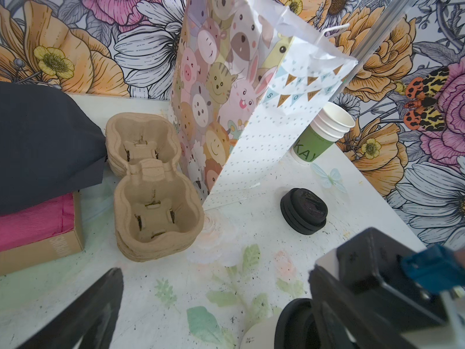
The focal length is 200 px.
To grab the pulp carrier @ (153,187), do I steer left or right? Return JSON.
Answer: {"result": "left"}
What is the projected distance from the fingertips to the pulp carrier @ (153,187) along the approach direction? (Unit: centimetres) Return JSON.
Answer: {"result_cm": 17.4}
